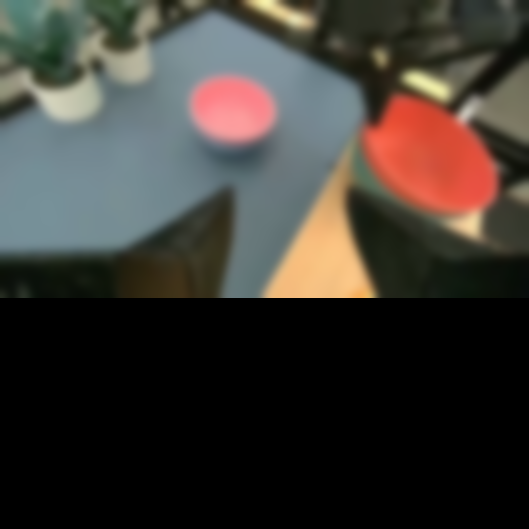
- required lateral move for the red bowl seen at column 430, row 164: right
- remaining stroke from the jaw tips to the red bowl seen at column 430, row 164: 213 millimeters
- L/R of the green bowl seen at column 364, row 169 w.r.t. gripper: right
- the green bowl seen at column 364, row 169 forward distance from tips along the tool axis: 180 millimeters
